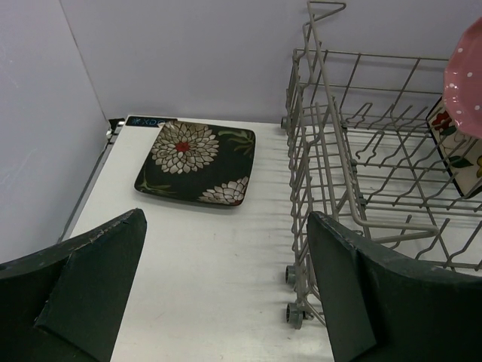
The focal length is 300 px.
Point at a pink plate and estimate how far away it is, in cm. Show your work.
Location: (468, 83)
Edge pixels: (462, 34), (462, 132)
Span in pixels = 132 − 34 = 98 px
Actual span ≈ 14.1 cm
Depth = focal length × actual span / span in pixels = 300 × 14.1 / 98 = 43.2 cm
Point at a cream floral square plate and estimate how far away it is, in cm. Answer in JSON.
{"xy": [456, 147], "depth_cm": 50.9}
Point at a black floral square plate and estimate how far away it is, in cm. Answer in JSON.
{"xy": [196, 160], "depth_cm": 56.4}
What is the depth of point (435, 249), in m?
0.459
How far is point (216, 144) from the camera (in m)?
0.589
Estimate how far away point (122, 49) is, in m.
0.543
